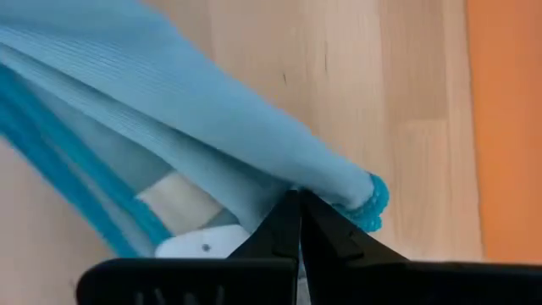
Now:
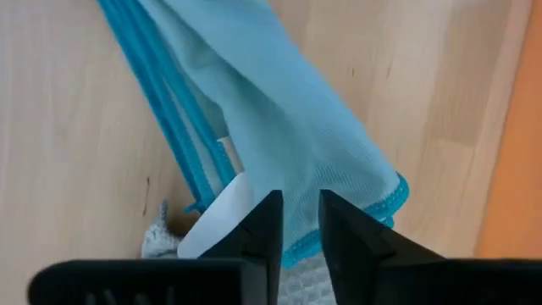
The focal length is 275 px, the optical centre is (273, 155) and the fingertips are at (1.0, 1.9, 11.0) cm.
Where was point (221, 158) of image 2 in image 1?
[146, 218]
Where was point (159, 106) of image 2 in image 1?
[56, 181]
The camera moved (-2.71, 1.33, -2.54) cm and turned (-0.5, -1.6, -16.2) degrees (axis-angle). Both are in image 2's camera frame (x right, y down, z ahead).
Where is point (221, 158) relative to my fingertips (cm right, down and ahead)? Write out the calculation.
Same point in image 1: (146, 218)
Lens distortion: small
Corrected for the turn = (146, 218) rotated by (0.5, 1.6, 16.2) degrees = (143, 178)
Shift in x = 143 - 221 = -78 px
Pixels from centre = 143 - 273 = -130 px
Depth = (focal length * move right - pixels from centre * move ahead) / shift = (275 * (-2.71) - (-130) * (-2.54)) / (-78) = (-745.25 - 330.2) / (-78) = -1075.45 / (-78) = 13.8 cm
Right of the camera = (x - centre x) * depth / focal length = (221 - 273) * 13.8 / 275 = -2.6 cm
Down from the camera = (y - centre y) * depth / focal length = (158 - 155) * 13.8 / 275 = 0.2 cm
Offset = (right, down, depth) - fingertips = (-2.6, 0.2, 13.8) - (1.0, 1.9, 11.0) = (-3.6, -1.7, 2.8) cm
If I closed now, would that point be between the fingertips? no
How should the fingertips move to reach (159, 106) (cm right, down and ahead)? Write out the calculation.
Same point in image 1: (56, 181)
Lens distortion: small
Corrected for the turn = (56, 181) rotated by (0.5, 1.6, 16.2) degrees = (70, 119)
Shift in x = 70 - 159 = -89 px
Pixels from centre = 70 - 273 = -203 px
Depth = (focal length * move right - pixels from centre * move ahead) / shift = (275 * (-2.71) - (-203) * (-2.54)) / (-89) = (-745.25 - 515.62) / (-89) = -1260.87 / (-89) = 14.2 cm
Right of the camera = (x - centre x) * depth / focal length = (159 - 273) * 14.2 / 275 = -5.9 cm
Down from the camera = (y - centre y) * depth / focal length = (106 - 155) * 14.2 / 275 = -2.5 cm
Offset = (right, down, depth) - fingertips = (-5.9, -2.5, 14.2) - (1.0, 1.9, 11.0) = (-6.9, -4.4, 3.2) cm
If I closed now, would that point be between the fingertips? no
